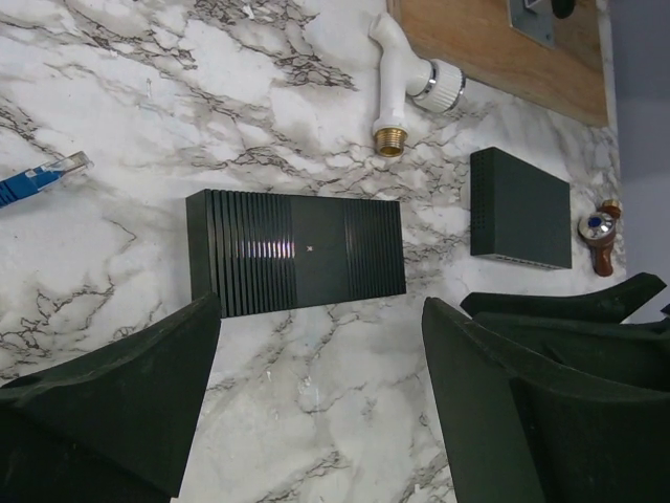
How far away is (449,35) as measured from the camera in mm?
364

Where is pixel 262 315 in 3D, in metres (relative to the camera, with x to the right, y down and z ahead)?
(-0.045, 0.036, 0.246)

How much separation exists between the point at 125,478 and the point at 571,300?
26.4cm

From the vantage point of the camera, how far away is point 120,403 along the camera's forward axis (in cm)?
8.2

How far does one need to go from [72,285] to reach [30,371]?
0.130 feet

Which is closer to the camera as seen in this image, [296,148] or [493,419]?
[493,419]

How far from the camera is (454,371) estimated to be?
10.8cm

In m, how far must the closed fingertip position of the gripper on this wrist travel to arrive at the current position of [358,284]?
0.112

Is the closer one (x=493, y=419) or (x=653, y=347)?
(x=493, y=419)

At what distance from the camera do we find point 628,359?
0.606 ft

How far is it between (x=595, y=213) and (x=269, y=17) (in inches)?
18.31

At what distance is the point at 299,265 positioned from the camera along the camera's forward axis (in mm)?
233

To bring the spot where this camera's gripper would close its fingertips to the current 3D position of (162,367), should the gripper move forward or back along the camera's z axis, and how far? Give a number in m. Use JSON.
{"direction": "back", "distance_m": 0.049}

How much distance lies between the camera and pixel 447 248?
360 mm

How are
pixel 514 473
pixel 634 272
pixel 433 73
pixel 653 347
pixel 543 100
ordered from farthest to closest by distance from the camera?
pixel 634 272
pixel 543 100
pixel 433 73
pixel 653 347
pixel 514 473

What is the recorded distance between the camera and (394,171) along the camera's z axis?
0.326 meters

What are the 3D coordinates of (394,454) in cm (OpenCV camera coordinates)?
(4.2, 14.7, 30.4)

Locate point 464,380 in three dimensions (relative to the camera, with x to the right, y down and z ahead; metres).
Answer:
(0.031, 0.030, 0.100)

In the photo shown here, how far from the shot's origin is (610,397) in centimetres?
6.0

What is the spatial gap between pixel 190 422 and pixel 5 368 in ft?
0.361

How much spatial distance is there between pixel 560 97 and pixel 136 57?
1.596 ft

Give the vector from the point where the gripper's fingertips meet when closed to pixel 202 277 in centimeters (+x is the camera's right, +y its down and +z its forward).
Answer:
(-6.2, -0.8, 5.8)

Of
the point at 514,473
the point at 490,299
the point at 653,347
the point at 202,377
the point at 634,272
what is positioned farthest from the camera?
the point at 634,272

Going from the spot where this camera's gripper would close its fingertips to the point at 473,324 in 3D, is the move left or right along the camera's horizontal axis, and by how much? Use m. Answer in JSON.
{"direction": "right", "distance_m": 0.044}

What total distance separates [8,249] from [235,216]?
3.84 inches

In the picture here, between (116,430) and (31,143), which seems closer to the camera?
(116,430)

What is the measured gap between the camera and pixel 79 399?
0.069 meters
